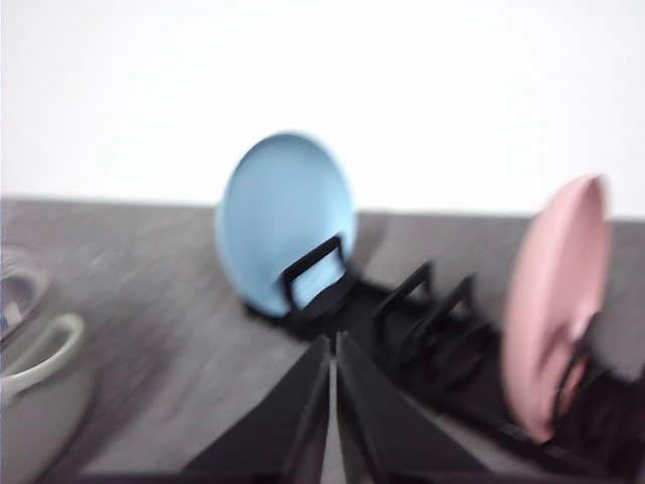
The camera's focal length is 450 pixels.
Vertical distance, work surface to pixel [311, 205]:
10cm.
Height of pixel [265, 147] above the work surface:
19cm.
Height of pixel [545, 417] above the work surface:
5cm.
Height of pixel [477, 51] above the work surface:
24cm.
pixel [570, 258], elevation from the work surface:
11cm.
